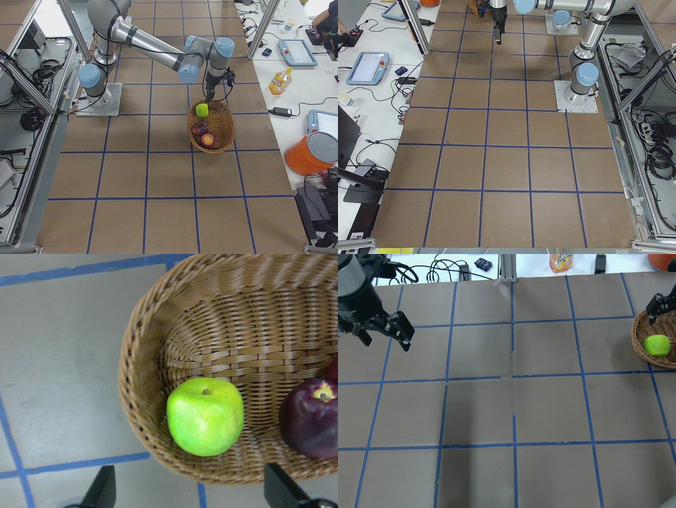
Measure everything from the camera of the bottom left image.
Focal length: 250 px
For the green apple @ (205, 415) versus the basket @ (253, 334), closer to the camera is the green apple.
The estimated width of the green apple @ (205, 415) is 0.079 m.
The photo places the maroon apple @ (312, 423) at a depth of 0.249 m.
